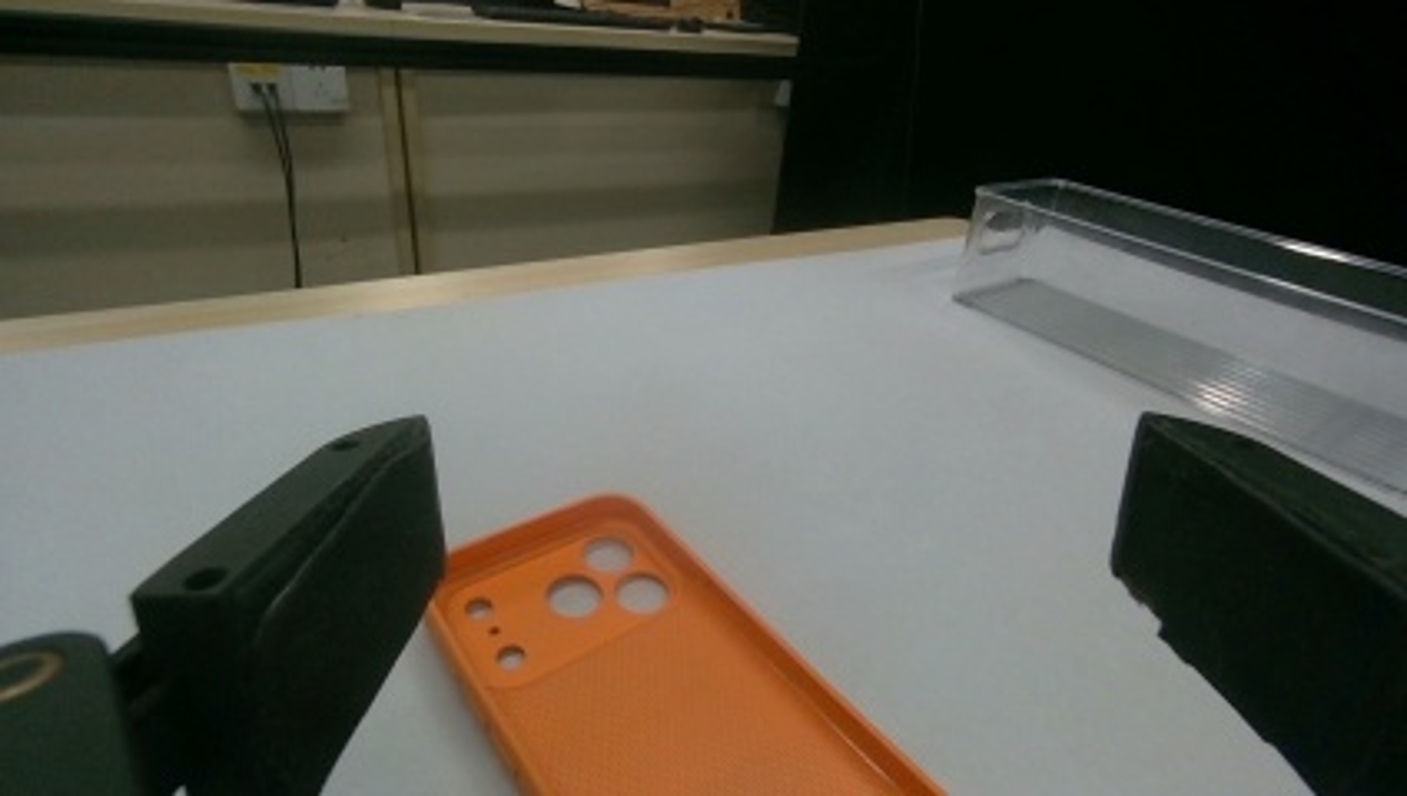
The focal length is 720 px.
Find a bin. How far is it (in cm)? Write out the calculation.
Pixel: (1196, 283)
Edges: (1170, 394), (1247, 229)
Apparent size = √((1247 − 1170)² + (394 − 229)²) = 182 px
True size ≈ 10.4 cm
Depth = focal length × true size / apparent size = 720 × 10.4 / 182 = 41.1 cm
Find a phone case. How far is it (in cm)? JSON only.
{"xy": [665, 681], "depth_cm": 19.4}
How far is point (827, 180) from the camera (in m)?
1.463
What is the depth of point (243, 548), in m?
0.061
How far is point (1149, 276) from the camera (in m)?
0.393
